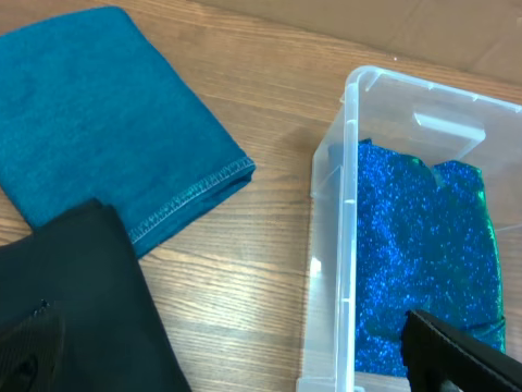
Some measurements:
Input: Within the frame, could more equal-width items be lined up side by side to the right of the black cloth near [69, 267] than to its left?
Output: Yes.
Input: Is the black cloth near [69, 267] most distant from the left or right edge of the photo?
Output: Right.
